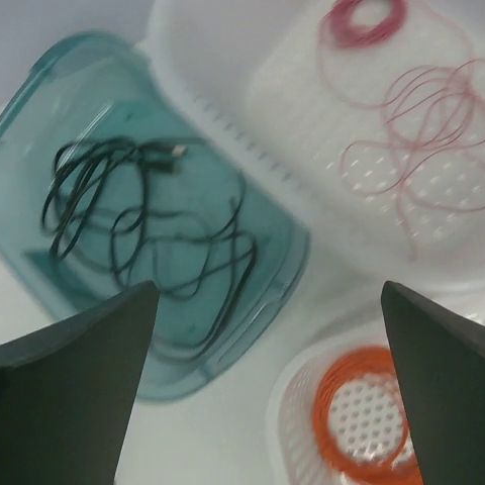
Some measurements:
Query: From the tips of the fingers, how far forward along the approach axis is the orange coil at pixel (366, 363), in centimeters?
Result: 7.3 cm or so.
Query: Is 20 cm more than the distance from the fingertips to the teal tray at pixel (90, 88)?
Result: No.
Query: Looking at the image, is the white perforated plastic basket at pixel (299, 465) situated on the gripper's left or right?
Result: Right for the white perforated plastic basket at pixel (299, 465).
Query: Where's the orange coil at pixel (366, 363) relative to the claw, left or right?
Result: Right, no doubt.
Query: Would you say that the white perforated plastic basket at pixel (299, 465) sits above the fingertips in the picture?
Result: No.
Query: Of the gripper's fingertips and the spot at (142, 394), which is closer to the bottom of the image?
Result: The spot at (142, 394) is nearer the bottom of the image than the gripper's fingertips.
